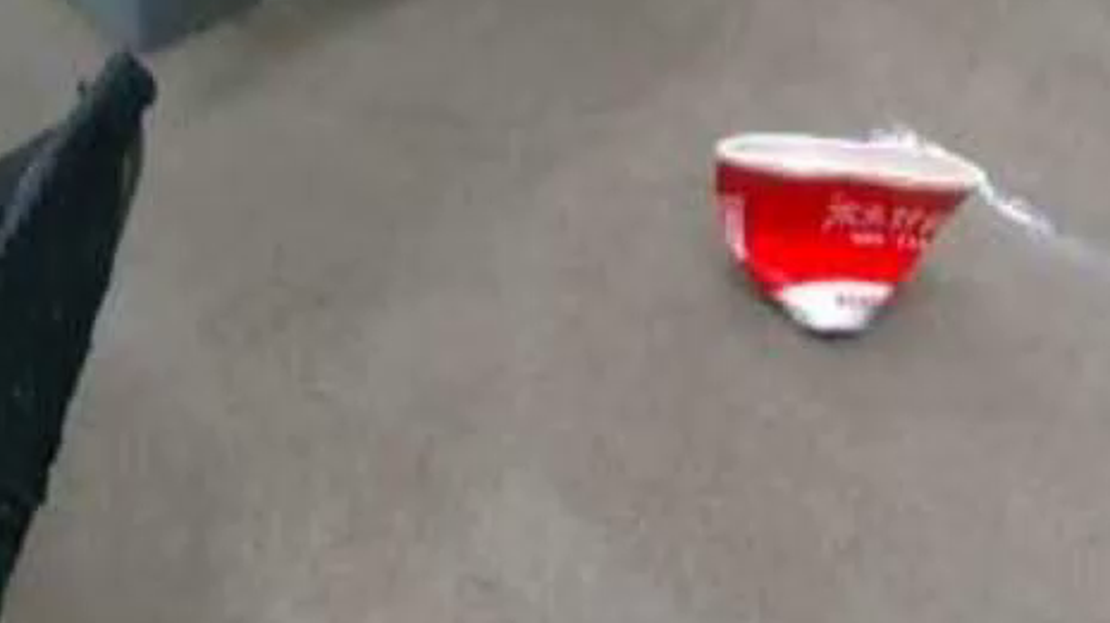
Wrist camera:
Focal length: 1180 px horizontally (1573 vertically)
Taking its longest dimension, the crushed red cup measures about 13.1 cm.
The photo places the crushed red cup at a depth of 70.8 cm.
